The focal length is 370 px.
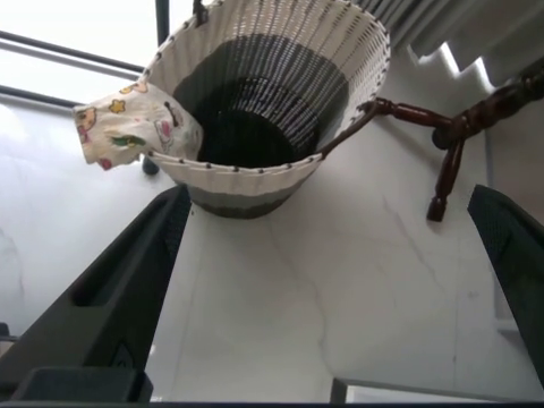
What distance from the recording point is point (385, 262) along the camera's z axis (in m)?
1.106

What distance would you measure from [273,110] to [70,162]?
0.534m

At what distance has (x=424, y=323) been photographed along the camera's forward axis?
1098 millimetres

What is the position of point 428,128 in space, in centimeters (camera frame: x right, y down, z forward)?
(54.9, -26.4, 124.0)

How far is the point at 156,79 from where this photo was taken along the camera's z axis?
0.616m

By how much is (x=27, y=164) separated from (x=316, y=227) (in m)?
0.752

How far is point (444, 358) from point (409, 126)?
2.502ft

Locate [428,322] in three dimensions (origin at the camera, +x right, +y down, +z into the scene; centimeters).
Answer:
(49.0, 37.0, 110.3)

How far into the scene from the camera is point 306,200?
108.0 centimetres

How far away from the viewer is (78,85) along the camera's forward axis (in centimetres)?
98.0

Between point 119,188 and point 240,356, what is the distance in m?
0.531

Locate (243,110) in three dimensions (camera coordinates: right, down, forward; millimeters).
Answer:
(-78, -258, 1018)

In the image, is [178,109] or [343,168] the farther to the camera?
[343,168]

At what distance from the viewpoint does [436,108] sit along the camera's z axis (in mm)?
1263

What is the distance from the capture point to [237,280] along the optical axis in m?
0.988

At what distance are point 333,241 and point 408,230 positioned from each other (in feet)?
0.875

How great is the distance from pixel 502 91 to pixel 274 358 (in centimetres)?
92.7

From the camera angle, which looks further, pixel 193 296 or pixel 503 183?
pixel 503 183

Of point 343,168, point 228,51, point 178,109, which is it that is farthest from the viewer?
point 343,168

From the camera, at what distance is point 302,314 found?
101.4 cm

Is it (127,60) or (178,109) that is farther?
(127,60)

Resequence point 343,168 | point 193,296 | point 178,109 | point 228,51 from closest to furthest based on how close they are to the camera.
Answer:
1. point 178,109
2. point 228,51
3. point 193,296
4. point 343,168

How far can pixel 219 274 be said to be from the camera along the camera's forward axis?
0.979 metres
